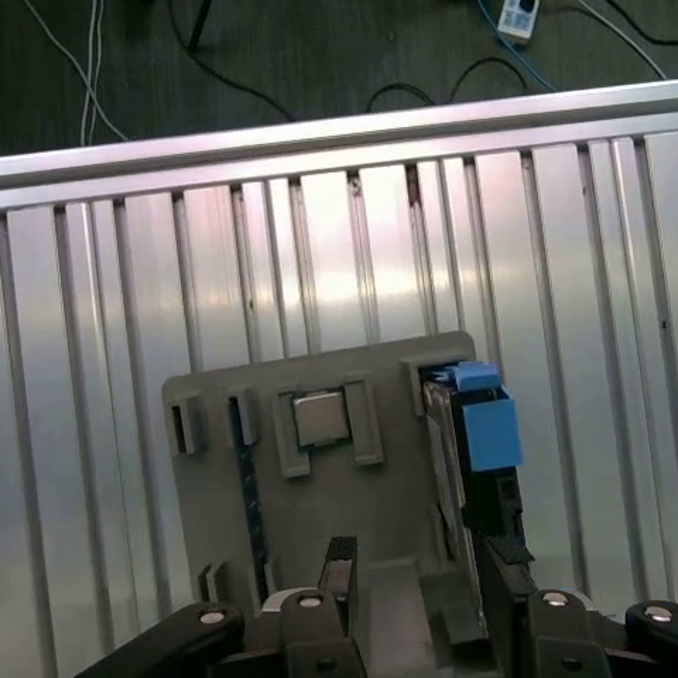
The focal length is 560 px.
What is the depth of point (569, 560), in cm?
37.6
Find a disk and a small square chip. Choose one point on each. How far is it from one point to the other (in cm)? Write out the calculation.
Disk: pixel (482, 431), depth ≈ 21.7 cm
Small square chip: pixel (317, 418), depth ≈ 35.8 cm
Gap across the image ≈ 8.2 cm
Depth gap = 35.8 - 21.7 = 14.1 cm
Distance = √(gap across the image² + depth gap²) = √(8.2² + 14.1²) = 16.3 cm
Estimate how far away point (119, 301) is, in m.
0.38
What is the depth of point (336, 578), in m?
0.13
